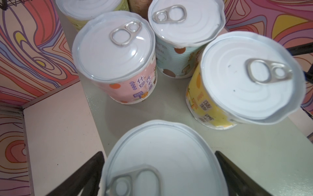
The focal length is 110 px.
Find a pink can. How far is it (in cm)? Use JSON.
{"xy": [116, 56], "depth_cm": 9.7}
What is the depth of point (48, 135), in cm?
48.4
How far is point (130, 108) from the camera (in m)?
0.145
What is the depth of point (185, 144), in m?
0.073
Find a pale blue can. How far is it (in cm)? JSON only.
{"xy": [183, 56], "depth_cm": 10.8}
